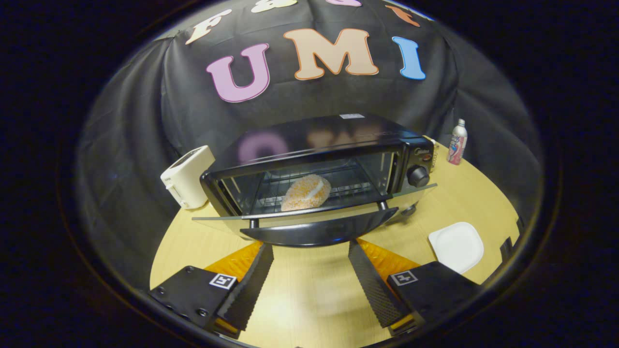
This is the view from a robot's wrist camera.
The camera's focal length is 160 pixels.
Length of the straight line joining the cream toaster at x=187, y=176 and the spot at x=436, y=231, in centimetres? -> approximately 61.5cm
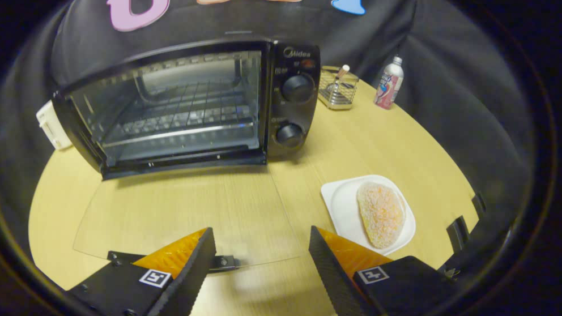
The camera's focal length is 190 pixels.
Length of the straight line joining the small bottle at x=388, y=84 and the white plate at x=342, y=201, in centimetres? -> approximately 42.2cm
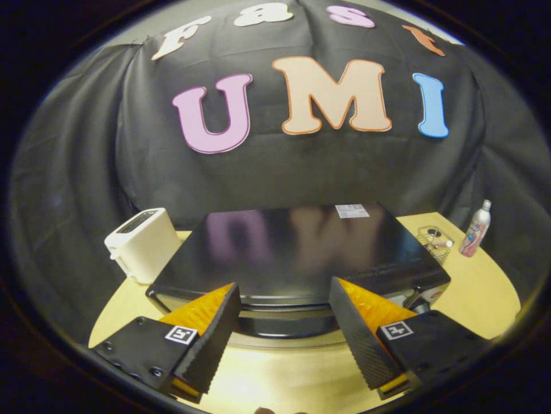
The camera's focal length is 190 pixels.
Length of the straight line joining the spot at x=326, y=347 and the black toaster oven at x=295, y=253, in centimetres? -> approximately 20.4cm
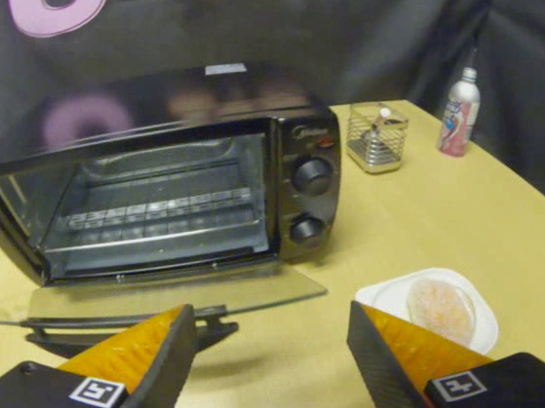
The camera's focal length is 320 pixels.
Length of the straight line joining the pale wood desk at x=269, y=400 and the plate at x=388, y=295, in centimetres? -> approximately 16.6cm
